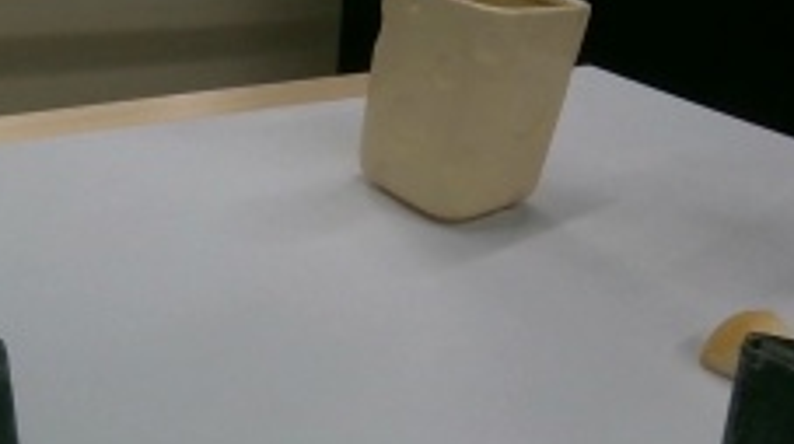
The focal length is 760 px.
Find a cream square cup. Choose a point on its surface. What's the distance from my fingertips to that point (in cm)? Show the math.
Where the fingertips would meet: pixel (359, 369), depth ≈ 11.4 cm
Cream square cup: pixel (470, 92), depth ≈ 35.3 cm
Forward = object depth - fingertip depth = 35.3 - 11.4 = 23.9 cm
Right of the fingertips ≈ 7.2 cm
Down from the fingertips ≈ -11.3 cm
Total distance = sqrt(forward^2 + right^2 + down^2) = sqrt(23.9^2 + 7.2^2 + (-11.3)^2) = 27.4 cm
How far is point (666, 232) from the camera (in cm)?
41.9
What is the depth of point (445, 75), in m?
0.356
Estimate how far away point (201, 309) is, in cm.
30.8
